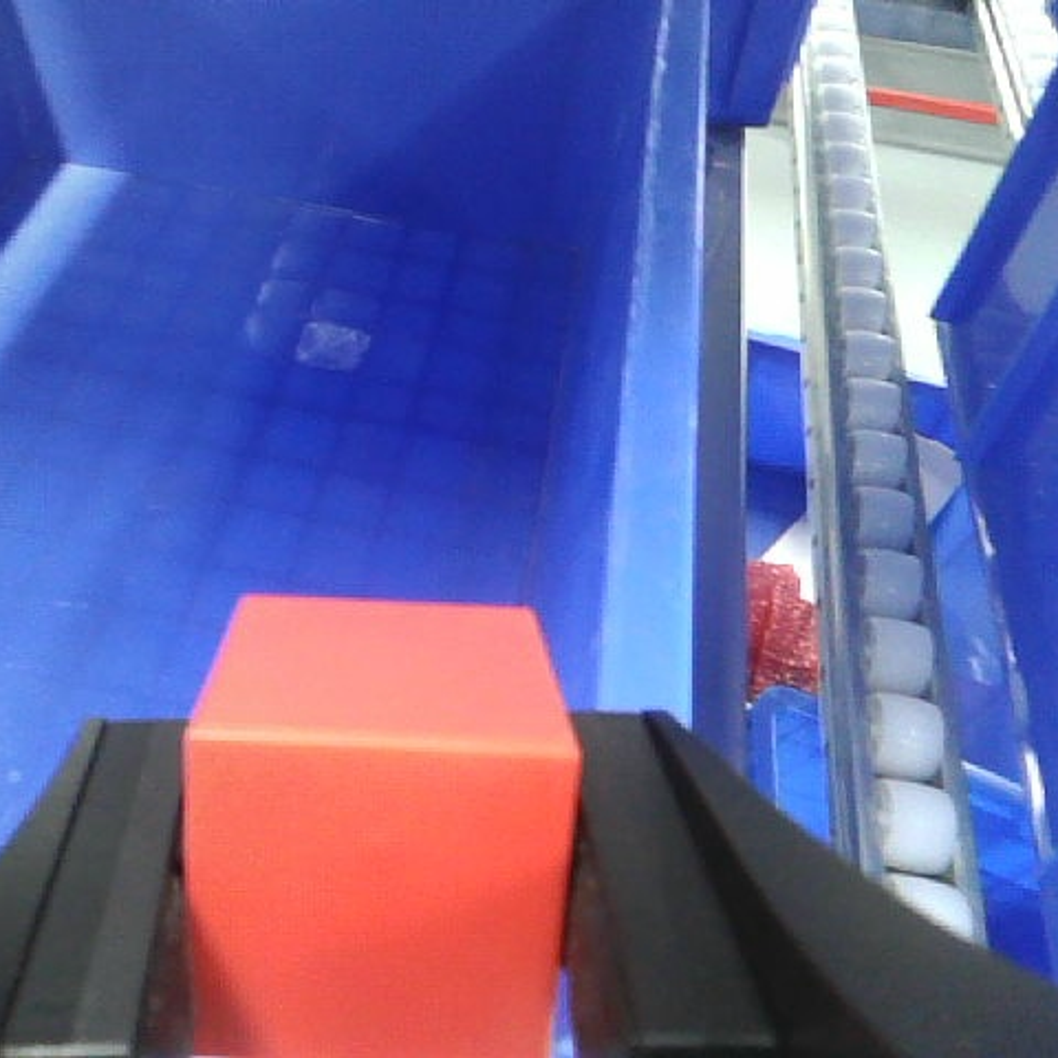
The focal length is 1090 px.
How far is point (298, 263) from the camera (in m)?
0.554
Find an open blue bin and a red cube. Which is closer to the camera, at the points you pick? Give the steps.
Open blue bin: at (635, 331), depth ≈ 27.3 cm
Red cube: at (382, 827), depth ≈ 9.1 cm
Compare the depths: 9.1 < 27.3
Closer: red cube
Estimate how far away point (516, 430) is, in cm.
47.8
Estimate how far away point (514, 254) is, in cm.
56.1
